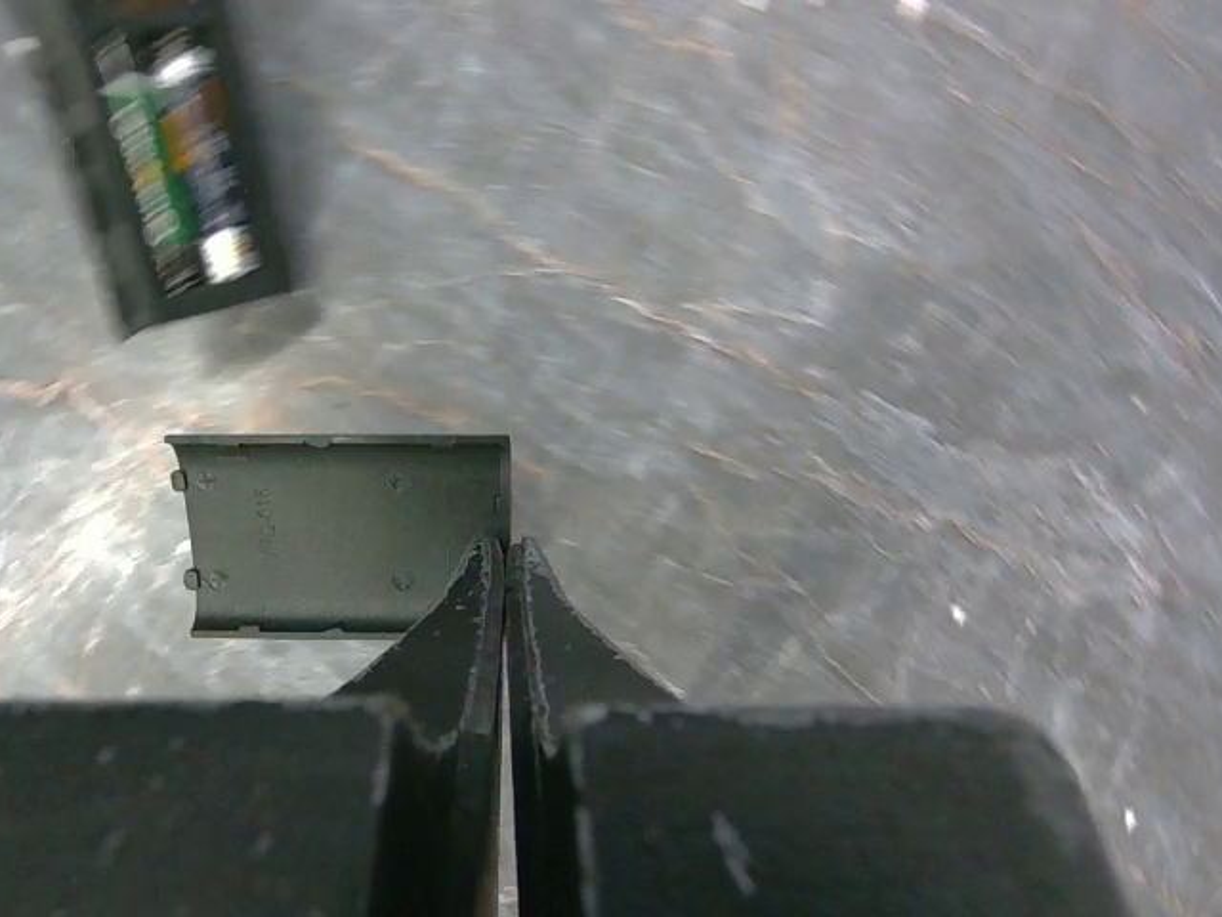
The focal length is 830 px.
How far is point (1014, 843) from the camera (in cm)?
3.1
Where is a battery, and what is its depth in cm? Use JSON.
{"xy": [184, 75], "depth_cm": 15.5}
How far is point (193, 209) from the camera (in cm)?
16.2
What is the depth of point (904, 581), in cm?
21.0
